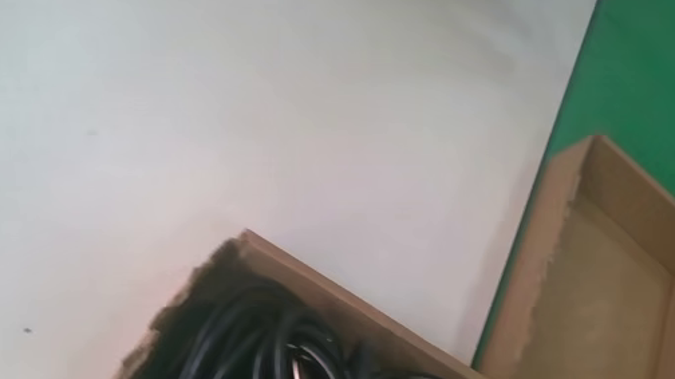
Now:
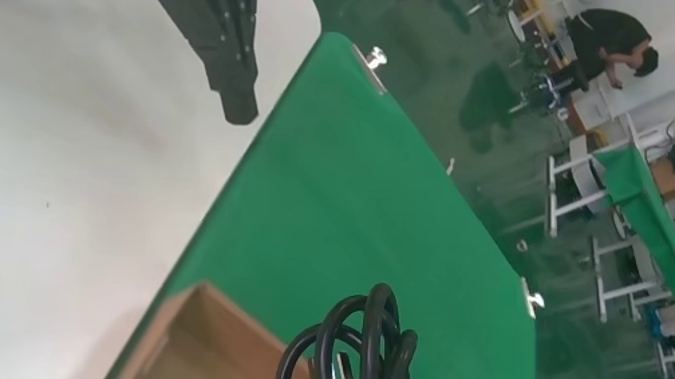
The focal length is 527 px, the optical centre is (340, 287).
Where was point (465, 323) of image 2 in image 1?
out of view
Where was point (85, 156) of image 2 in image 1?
[484, 44]
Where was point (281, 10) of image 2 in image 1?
out of view
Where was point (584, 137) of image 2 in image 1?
out of view
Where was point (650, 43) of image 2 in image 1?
out of view
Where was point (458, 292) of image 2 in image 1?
out of view
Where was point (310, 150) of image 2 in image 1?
[640, 19]
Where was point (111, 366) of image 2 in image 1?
[525, 206]
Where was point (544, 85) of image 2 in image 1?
out of view
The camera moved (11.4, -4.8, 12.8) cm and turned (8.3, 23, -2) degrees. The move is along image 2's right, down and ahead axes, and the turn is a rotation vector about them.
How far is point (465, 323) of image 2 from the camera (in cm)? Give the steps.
In image 1: out of view, so can't triangulate
Depth by eye ≈ 69.9 cm
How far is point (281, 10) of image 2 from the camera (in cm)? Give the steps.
In image 1: out of view, so can't triangulate
Depth by eye ≈ 61.4 cm
